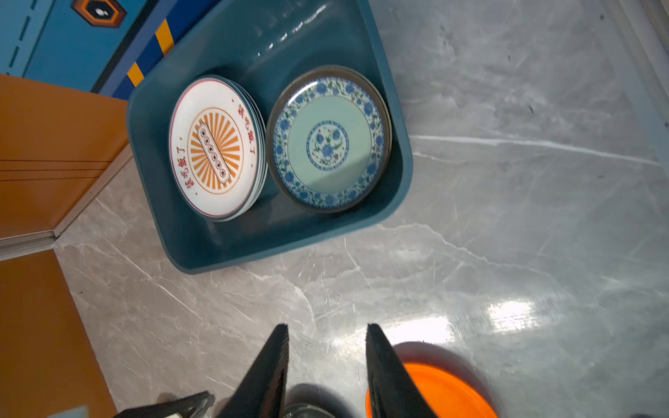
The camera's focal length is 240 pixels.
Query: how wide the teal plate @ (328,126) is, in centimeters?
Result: Probably around 14.9 cm.
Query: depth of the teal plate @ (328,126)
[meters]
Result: The camera is 0.276 m from the teal plate @ (328,126).
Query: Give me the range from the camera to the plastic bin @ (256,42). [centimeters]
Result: The camera is 28.8 cm from the plastic bin @ (256,42).
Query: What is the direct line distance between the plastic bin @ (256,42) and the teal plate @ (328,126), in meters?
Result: Approximately 0.134 m.
